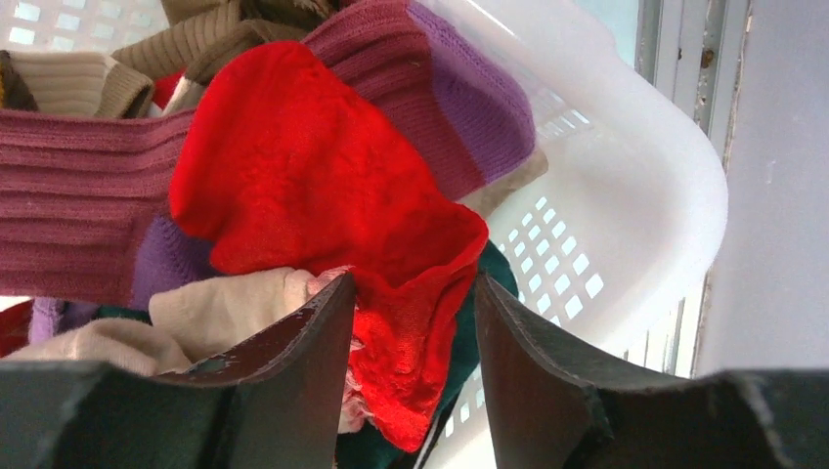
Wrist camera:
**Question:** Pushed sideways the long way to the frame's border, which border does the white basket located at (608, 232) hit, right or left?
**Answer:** Left.

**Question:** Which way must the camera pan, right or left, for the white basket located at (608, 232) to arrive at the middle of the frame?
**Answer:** Right.

